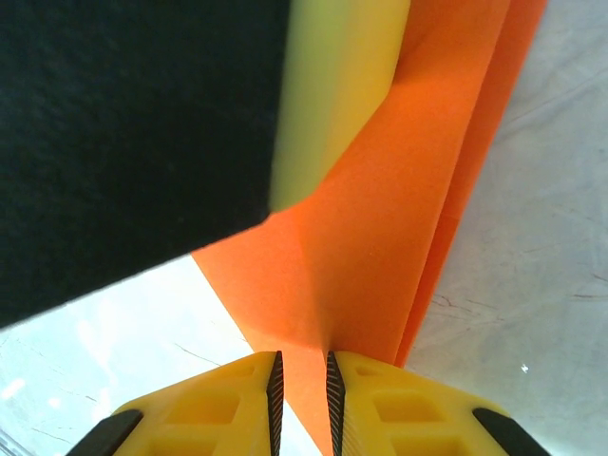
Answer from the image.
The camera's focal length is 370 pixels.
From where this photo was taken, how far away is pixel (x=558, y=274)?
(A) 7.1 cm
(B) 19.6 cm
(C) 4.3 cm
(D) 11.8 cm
A
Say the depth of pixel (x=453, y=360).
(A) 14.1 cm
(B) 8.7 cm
B
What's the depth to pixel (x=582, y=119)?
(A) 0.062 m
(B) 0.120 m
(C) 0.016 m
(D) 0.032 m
A
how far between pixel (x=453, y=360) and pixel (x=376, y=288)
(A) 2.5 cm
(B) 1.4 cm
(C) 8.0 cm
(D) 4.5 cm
A
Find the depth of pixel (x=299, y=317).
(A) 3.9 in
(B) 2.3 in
A
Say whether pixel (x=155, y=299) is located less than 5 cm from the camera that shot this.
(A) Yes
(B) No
B
